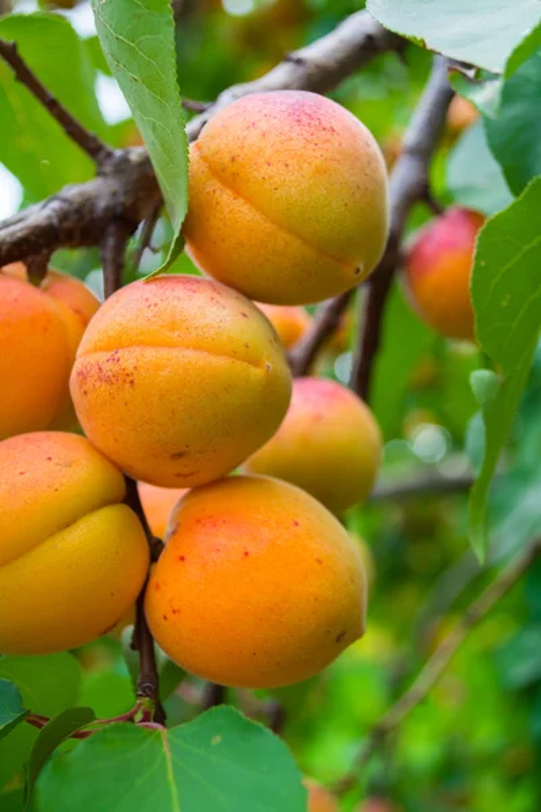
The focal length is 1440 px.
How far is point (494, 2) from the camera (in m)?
0.30
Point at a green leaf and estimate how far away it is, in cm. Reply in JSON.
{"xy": [175, 769], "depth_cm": 29.6}
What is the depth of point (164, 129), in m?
0.31
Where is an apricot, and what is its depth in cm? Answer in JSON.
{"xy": [256, 585], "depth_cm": 31.9}
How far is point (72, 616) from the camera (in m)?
0.32
